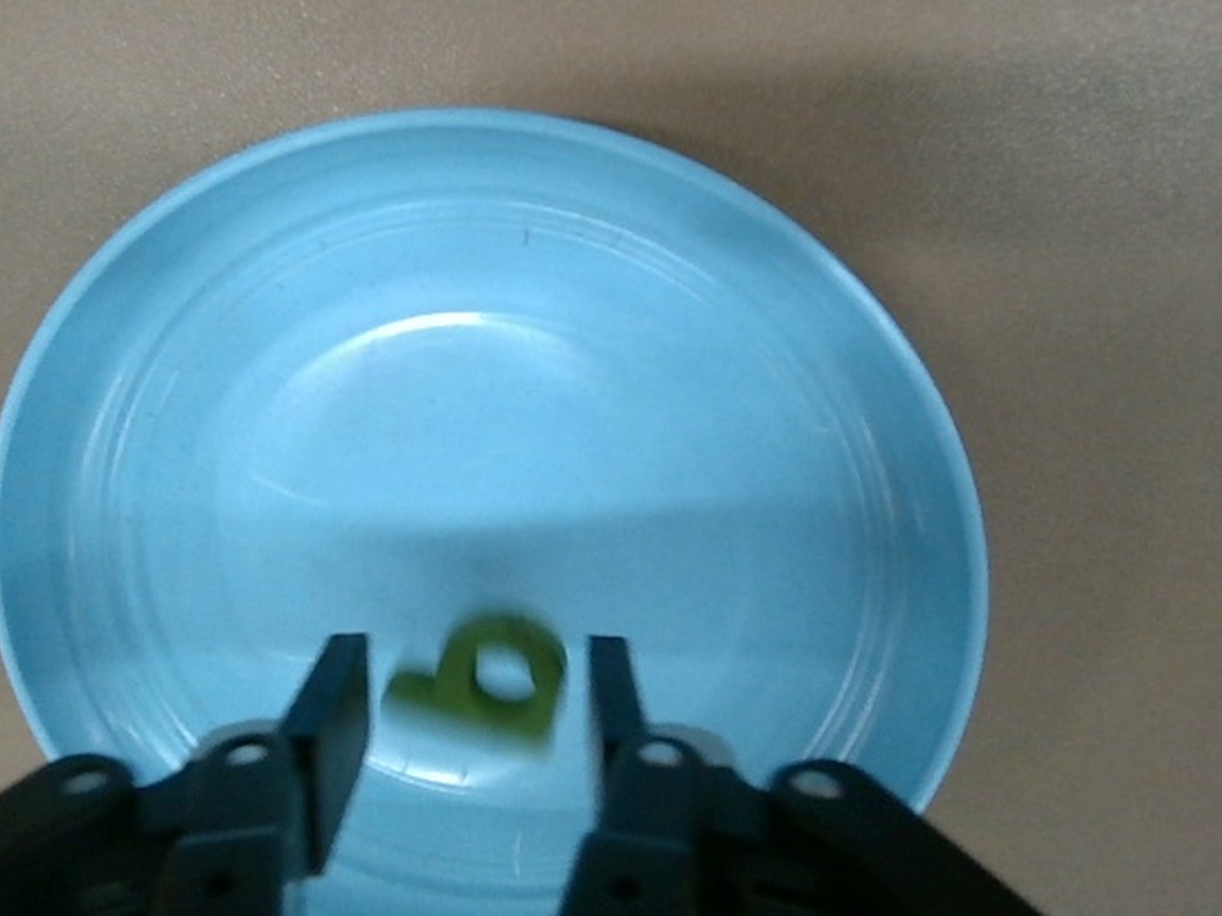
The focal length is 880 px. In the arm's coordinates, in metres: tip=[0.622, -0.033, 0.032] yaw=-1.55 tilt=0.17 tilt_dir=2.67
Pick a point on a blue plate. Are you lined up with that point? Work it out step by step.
Blue plate: at (419, 370)
Where the gripper would land: (492, 638)
Offset right in the picture ≈ -0.014 m
Offset up in the picture ≈ 0.060 m
Picture right, in the arm's axes = (cos(yaw), sin(yaw)) = (cos(-1.55), sin(-1.55)) = (0.021, -1.000)
Picture up, in the arm's axes = (-sin(yaw), cos(yaw)) = (1.000, 0.021)
Move = offset right × picture right + offset up × picture up = -0.014 × (0.021, -1.000) + 0.060 × (1.000, 0.021) = (0.060, 0.015) m
Target = tip + move = (0.622, -0.033) + (0.060, 0.015) = (0.682, -0.018) m
Distance to move = √(0.060² + 0.015²) = 0.062 m
Lined up (within 0.02 m)? 0.062 ≥ 0.02, so no
